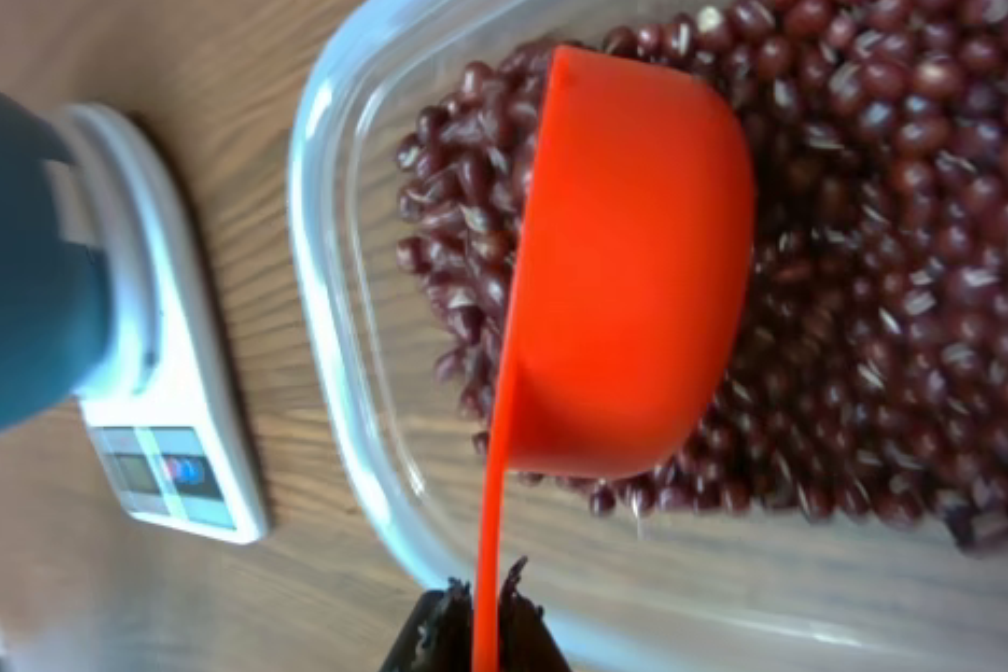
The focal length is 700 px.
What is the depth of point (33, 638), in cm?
80.2
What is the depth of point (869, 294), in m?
0.117
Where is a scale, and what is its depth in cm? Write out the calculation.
Pixel: (166, 431)
Edge pixels: (76, 106), (196, 533)
Size in the image = √((196 − 76)² + (533 − 106)²) = 444 px
Physical size ≈ 21.3 cm
Distance = focal length × physical size / size in the image = 700 × 21.3 / 444 = 33.6 cm
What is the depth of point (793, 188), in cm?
11.8
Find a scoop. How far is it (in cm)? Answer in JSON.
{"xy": [636, 238], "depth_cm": 9.5}
